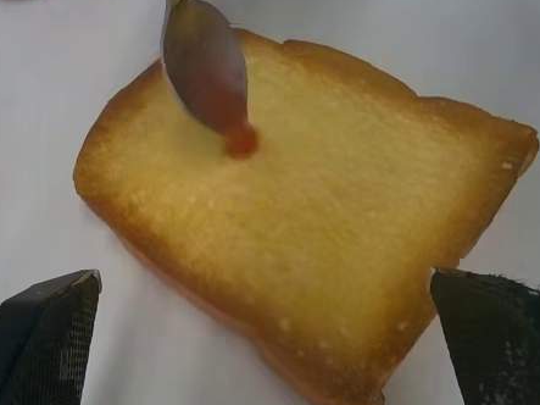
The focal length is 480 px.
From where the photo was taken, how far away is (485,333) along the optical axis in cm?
8.2

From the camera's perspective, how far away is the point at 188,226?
0.15 metres

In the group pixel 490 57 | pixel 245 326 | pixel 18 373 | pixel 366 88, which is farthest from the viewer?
pixel 490 57

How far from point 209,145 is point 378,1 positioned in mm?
119

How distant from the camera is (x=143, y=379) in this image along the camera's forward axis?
0.466ft

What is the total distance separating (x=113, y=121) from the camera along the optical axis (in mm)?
178

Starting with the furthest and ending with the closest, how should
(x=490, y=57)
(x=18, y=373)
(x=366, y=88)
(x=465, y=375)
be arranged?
(x=490, y=57) → (x=366, y=88) → (x=465, y=375) → (x=18, y=373)

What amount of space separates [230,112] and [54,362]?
10.4 cm

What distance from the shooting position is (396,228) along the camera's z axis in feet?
0.48

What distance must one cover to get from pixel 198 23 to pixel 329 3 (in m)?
0.11

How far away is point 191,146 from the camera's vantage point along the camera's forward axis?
0.554ft

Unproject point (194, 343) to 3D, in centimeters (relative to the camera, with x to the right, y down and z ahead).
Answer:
(-2.4, 4.5, 14.8)

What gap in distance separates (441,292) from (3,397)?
8.1 cm

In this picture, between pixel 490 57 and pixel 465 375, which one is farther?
pixel 490 57

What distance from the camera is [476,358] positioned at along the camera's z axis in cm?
8.4

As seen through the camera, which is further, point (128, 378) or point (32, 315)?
point (128, 378)

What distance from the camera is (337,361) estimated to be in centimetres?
12.5

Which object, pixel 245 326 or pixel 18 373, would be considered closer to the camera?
pixel 18 373

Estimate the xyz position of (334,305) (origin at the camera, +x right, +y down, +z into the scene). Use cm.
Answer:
(1.8, 2.9, 13.4)

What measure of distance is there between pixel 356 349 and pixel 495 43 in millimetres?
152

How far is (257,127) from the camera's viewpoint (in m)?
0.17

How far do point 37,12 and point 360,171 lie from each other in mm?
197

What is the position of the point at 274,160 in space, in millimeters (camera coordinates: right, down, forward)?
(1, -14, 163)
